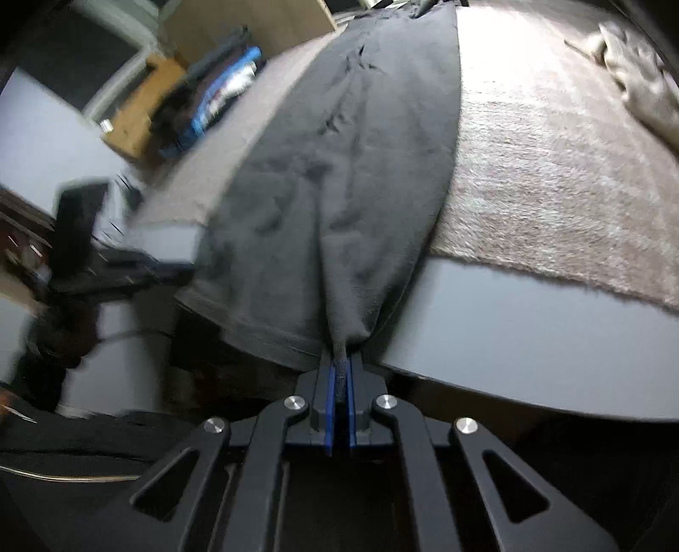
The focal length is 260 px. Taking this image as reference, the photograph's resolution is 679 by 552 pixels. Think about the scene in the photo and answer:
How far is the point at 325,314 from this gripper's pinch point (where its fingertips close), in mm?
23

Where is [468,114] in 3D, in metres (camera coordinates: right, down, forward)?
(0.094, -0.124, 0.147)

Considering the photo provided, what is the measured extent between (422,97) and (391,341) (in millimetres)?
191

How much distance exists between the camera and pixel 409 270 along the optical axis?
0.414 ft

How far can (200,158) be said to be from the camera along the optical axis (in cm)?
39.2

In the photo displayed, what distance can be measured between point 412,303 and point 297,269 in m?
0.069

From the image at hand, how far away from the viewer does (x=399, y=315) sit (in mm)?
128

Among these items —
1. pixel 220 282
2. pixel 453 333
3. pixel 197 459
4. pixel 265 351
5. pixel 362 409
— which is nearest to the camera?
pixel 197 459

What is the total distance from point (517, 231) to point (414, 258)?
0.058 meters

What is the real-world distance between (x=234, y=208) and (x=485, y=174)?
20.6cm

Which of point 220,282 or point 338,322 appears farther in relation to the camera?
point 220,282

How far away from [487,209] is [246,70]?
700 millimetres

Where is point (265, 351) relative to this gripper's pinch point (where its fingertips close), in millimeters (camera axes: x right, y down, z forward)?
(-45, 3, 13)

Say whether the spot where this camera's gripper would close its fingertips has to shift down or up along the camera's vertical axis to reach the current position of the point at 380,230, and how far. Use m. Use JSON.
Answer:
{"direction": "up", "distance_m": 0.065}

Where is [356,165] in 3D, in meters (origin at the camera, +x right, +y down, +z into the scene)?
(0.010, -0.080, 0.166)

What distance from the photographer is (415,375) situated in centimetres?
11.5

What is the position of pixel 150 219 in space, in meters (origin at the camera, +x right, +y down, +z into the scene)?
(-0.410, -0.136, 0.441)

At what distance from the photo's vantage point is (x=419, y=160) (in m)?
0.149

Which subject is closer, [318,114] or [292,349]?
[292,349]

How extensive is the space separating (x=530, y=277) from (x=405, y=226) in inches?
2.77

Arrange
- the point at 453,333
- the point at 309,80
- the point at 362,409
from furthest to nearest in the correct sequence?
the point at 309,80 → the point at 453,333 → the point at 362,409

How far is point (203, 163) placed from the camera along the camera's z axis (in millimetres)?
365

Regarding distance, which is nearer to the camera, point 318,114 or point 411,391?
point 411,391

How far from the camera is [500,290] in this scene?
106mm

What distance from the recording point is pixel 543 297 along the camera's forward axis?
9.4 centimetres

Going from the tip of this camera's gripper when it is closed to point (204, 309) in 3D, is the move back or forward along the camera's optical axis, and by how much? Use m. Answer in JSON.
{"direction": "forward", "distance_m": 0.062}

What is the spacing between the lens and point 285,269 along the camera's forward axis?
159 millimetres
